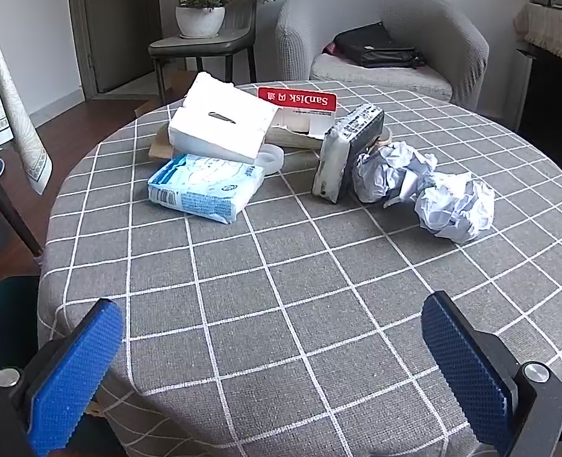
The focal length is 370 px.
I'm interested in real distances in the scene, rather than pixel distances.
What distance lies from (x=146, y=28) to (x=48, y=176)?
237.3cm

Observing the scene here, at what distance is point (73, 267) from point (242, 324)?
11.9 cm

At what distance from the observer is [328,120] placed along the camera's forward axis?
34.2cm

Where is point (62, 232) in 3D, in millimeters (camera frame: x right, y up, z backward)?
(-159, -6, -238)

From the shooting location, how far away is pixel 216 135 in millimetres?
282

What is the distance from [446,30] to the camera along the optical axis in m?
1.084

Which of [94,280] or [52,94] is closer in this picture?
[94,280]

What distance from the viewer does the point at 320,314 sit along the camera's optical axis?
0.613 ft

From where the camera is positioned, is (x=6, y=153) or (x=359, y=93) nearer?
(x=359, y=93)

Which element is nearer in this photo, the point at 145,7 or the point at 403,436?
the point at 403,436

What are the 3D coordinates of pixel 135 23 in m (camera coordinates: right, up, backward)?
(-1.124, 1.555, -2.379)

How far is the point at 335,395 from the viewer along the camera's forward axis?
14.9 cm

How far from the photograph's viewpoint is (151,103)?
68.33 inches

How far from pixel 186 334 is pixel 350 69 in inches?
45.95

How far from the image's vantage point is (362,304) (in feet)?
0.628

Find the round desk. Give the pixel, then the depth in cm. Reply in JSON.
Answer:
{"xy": [333, 296], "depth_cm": 19.6}

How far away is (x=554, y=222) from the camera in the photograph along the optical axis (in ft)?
0.771

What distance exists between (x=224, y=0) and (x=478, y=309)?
1568 millimetres
